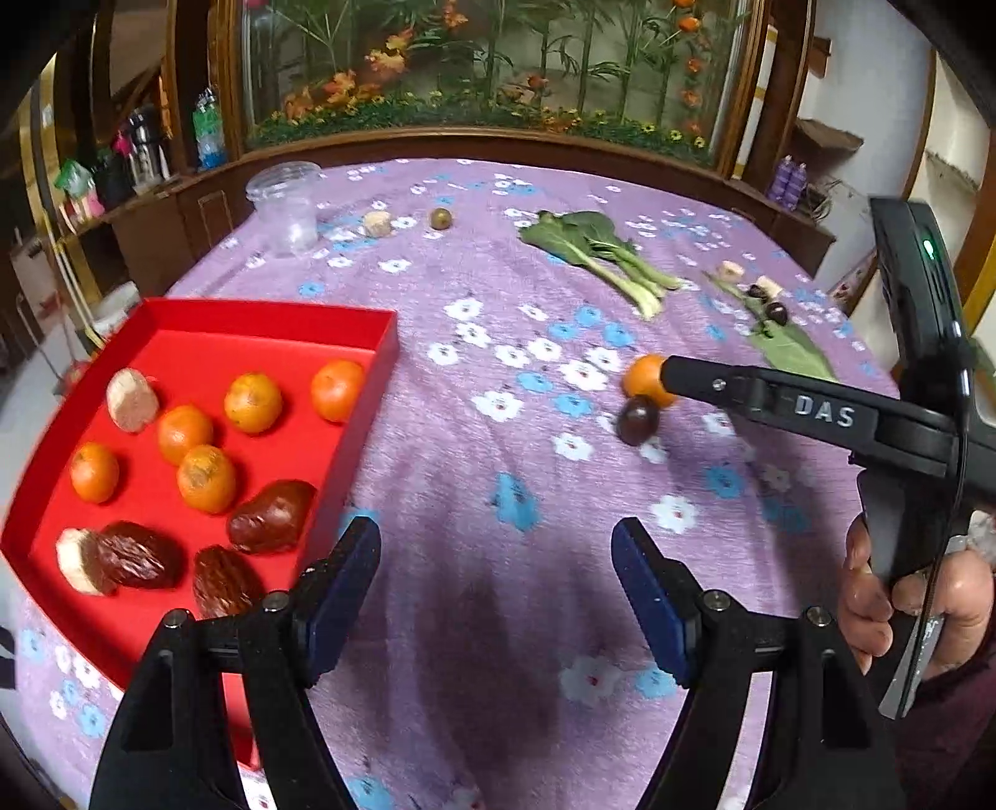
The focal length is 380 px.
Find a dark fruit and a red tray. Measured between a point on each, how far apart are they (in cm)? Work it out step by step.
Dark fruit: pixel (638, 420), depth: about 19.4 cm
Red tray: pixel (192, 347), depth: about 21.6 cm
Gap across the image: about 30.9 cm
Depth gap = 21.6 - 19.4 = 2.2 cm
Distance = sqrt(gap across the image^2 + depth gap^2) = sqrt(30.9^2 + 2.2^2) = 31.0 cm
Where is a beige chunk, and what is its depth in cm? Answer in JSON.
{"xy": [375, 220], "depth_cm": 33.3}
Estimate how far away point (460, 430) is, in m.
0.200
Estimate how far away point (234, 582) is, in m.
0.115
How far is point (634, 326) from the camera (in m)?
0.273
